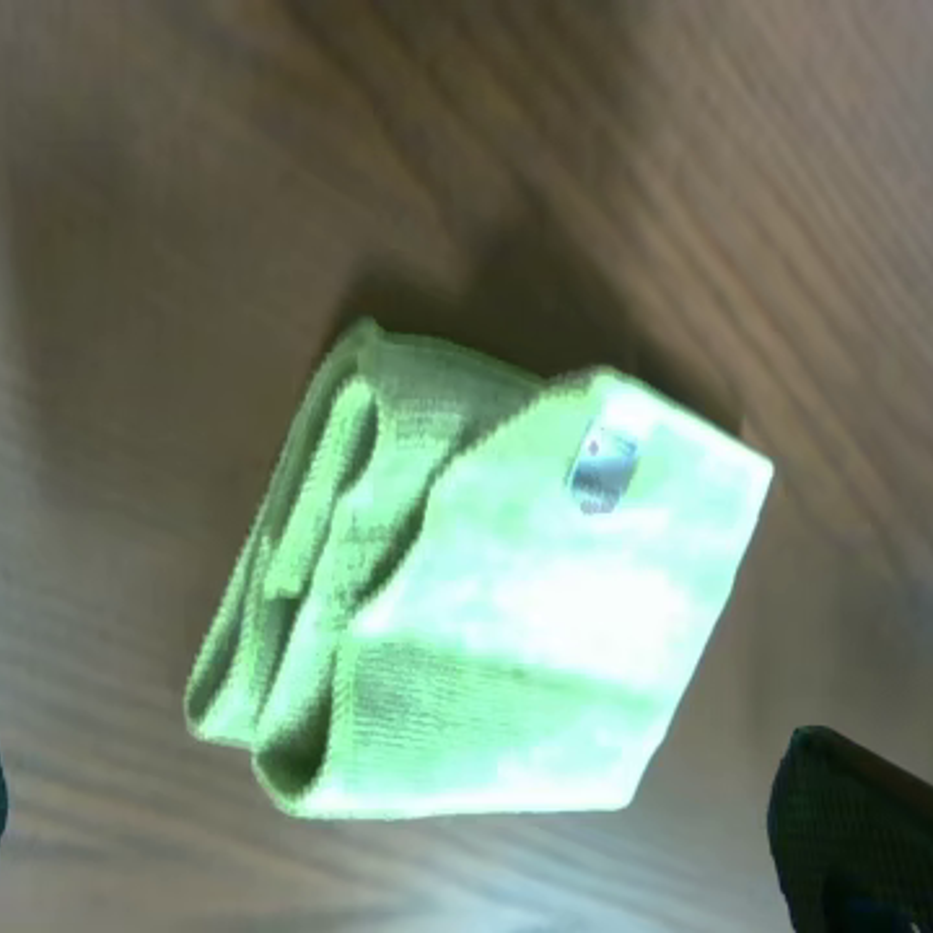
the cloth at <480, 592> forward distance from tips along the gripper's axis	99 mm
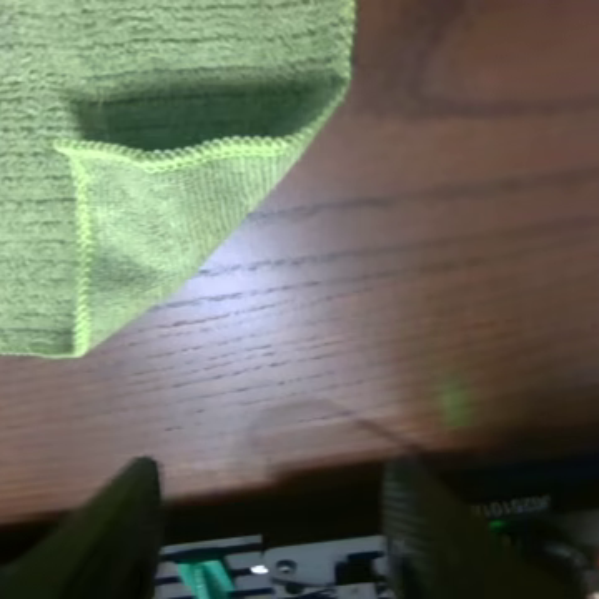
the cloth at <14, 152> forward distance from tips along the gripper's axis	92 mm
